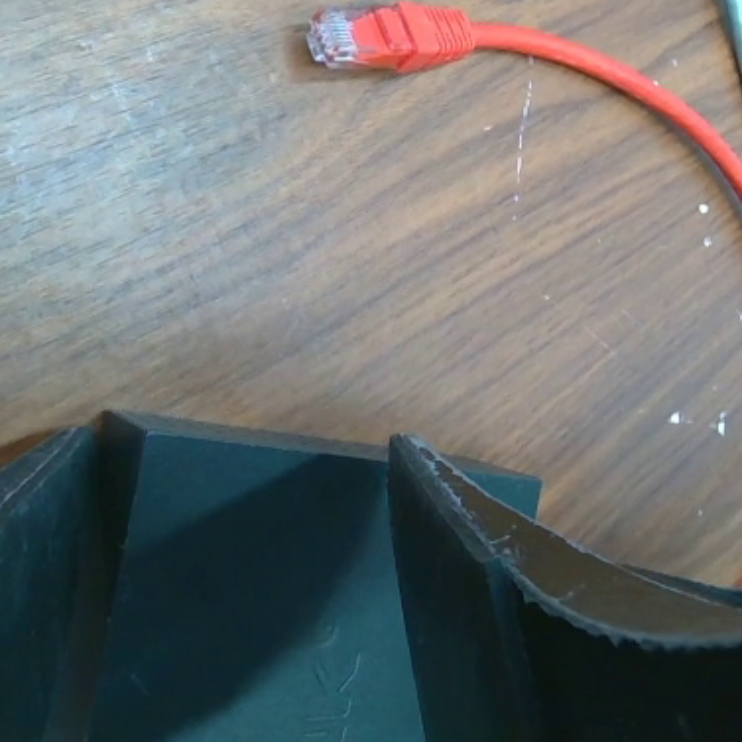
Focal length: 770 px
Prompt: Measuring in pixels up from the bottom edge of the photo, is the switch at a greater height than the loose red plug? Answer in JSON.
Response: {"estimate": "no"}

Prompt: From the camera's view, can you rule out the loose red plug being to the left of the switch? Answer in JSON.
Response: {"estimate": "yes"}

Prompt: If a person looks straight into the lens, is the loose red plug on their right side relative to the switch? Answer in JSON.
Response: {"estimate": "no"}

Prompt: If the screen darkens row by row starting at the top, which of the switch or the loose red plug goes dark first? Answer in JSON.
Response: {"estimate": "the loose red plug"}

